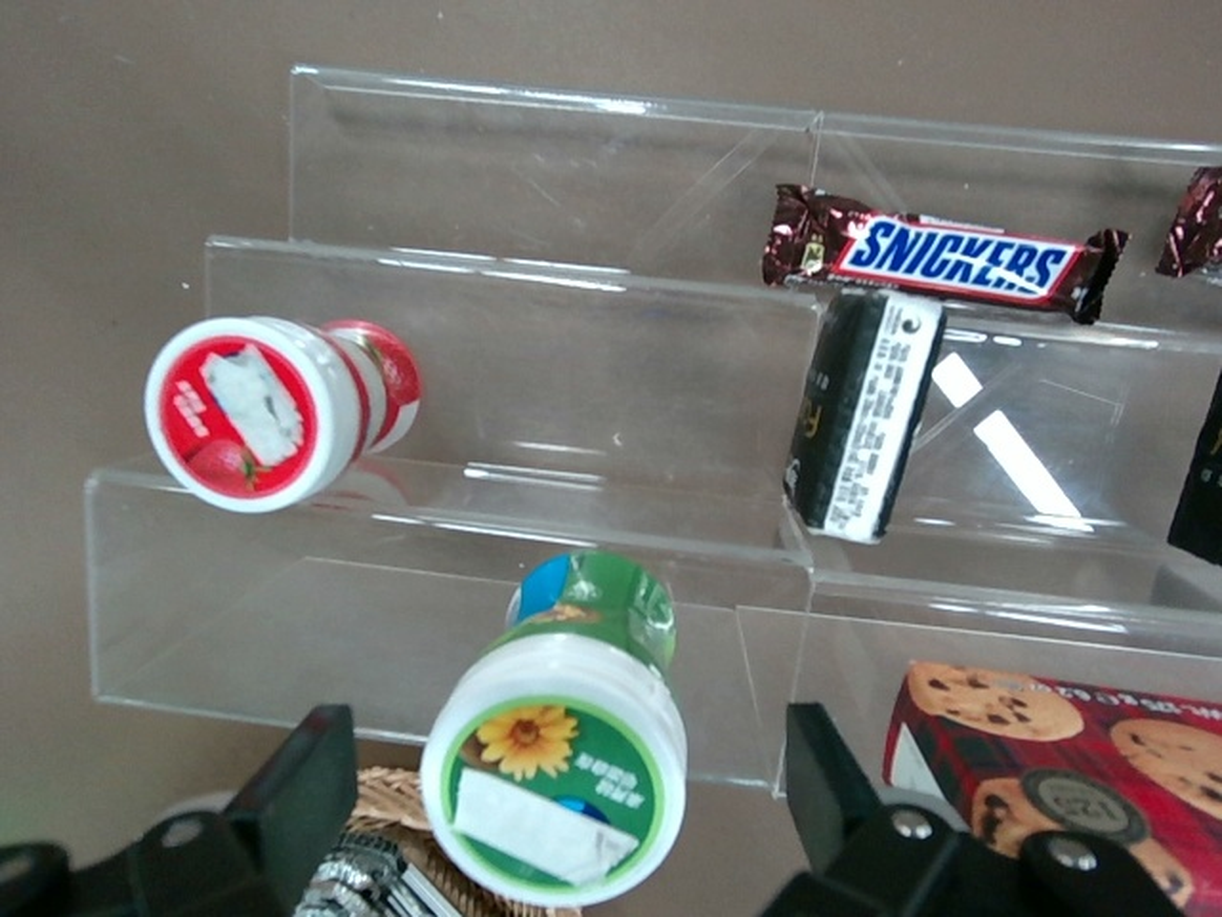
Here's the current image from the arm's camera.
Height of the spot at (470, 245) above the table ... 0 cm
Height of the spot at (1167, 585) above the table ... 9 cm
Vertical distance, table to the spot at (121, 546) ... 14 cm
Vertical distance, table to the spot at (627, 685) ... 23 cm
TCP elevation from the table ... 22 cm
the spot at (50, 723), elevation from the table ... 0 cm
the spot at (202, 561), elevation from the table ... 11 cm
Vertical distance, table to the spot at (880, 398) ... 14 cm
